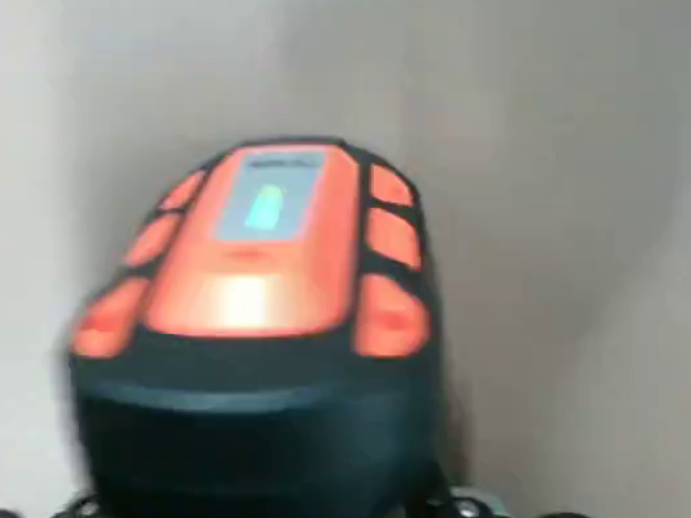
Seen from the camera, which is farther off, the surface at <269, 49> or the barcode scanner at <263, 387>? Reply in plain English. -> The surface at <269, 49> is the more distant one.
Seen from the camera, which is farther off, the surface at <70, 308> or the surface at <196, 374>? Reply in plain English. -> The surface at <70, 308> is the more distant one.
Seen from the camera, which is farther off, the surface at <383, 396> or the surface at <678, 167>? Reply in plain English. -> The surface at <678, 167> is the more distant one.
How far is the surface at <216, 447> from me, looking through this camera? Use millimeters. Reply in plain English. -> I'd say 73 mm.
So how far away from us is the surface at <340, 496> in this picture? Use millimeters. Reply in plain English. -> The depth is 78 mm.
Please estimate how far the surface at <678, 167> lies from the surface at <340, 496>. Use millimeters. Reply in plain English. -> It's about 140 mm.
Can you measure the barcode scanner at <263, 387> to the surface at <216, 447>? Use millimeters. Reply in plain English. -> It comes to 11 mm.
